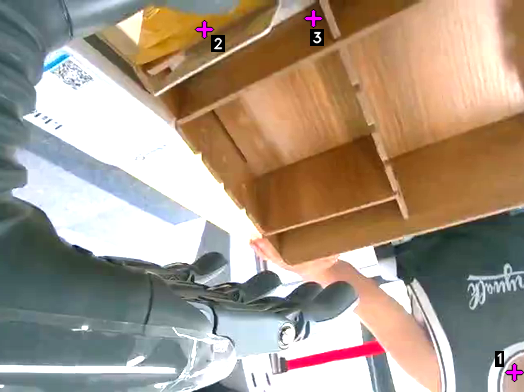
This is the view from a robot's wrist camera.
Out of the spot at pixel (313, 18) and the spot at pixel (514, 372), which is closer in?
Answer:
The spot at pixel (313, 18).
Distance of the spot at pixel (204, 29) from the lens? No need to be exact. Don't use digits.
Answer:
One hundred eighty millimetres.
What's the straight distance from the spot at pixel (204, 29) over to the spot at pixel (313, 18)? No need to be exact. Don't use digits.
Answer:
Fifty-eight millimetres.
